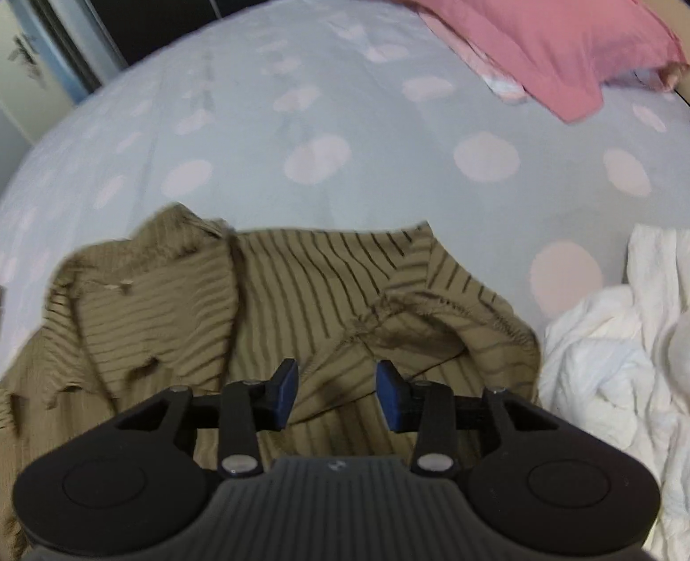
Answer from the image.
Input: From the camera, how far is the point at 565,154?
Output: 27.5 centimetres
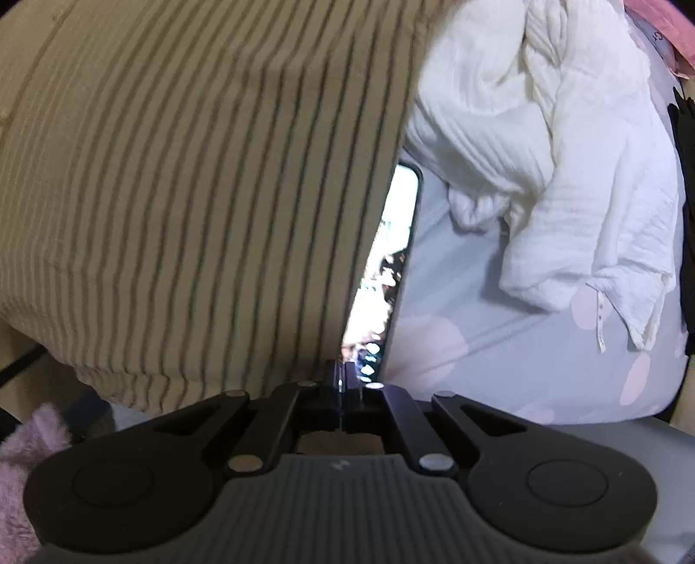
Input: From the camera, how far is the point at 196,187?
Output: 16.9 centimetres
